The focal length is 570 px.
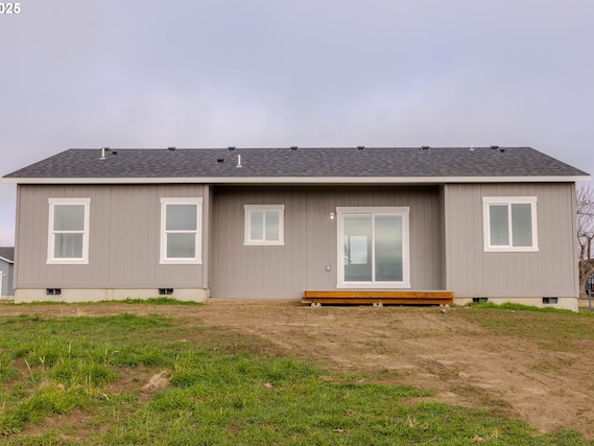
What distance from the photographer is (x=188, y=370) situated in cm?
615

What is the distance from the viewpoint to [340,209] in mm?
14748

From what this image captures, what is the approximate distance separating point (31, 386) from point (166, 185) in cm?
886

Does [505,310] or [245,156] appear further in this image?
[245,156]

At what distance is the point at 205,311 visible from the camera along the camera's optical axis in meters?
11.7

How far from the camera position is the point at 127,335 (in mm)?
8466

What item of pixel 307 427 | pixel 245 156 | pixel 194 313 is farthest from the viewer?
pixel 245 156

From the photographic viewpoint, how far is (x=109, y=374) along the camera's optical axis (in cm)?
598

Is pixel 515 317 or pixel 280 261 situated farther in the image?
pixel 280 261

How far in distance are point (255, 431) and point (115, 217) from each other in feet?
34.7

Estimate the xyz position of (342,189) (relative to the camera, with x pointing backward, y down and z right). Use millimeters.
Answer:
(-14786, -862, 1186)

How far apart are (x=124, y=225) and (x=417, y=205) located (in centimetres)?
734

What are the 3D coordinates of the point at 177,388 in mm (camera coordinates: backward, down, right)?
(-5787, 1657, -1195)

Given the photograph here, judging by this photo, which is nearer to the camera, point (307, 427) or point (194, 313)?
point (307, 427)

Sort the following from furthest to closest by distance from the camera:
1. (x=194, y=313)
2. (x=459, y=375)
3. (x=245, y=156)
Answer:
(x=245, y=156), (x=194, y=313), (x=459, y=375)

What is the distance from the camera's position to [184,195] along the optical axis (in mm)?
14160

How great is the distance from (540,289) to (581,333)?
11.7 feet

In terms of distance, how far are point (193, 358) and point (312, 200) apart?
28.0 feet

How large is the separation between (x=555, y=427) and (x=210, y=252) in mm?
10639

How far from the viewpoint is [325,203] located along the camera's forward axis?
1479 centimetres

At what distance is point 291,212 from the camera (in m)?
14.8

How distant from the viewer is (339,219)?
14717 millimetres

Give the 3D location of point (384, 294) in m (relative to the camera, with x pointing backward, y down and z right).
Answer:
(-13.09, 1.62, 2.01)
